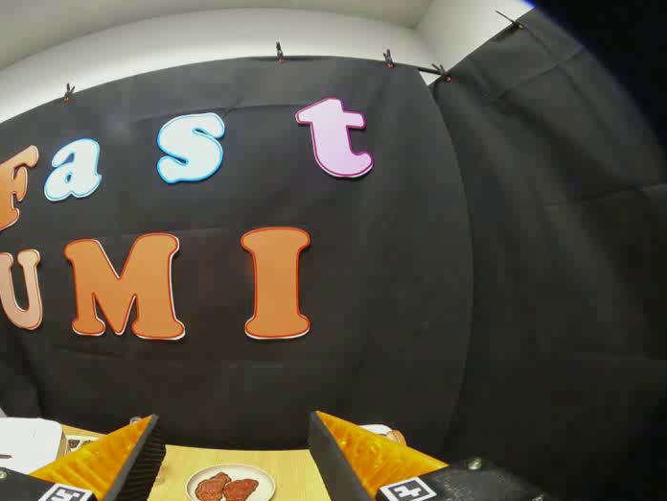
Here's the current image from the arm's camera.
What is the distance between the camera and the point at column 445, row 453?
Approx. 69.6 cm.
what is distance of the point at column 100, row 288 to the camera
Approx. 61.2 cm.
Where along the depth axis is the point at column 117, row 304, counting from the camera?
Approx. 62.0 cm.
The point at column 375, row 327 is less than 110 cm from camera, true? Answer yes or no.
Yes.
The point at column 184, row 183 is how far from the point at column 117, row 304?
Approx. 39.7 cm.
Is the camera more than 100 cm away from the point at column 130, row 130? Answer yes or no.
No.
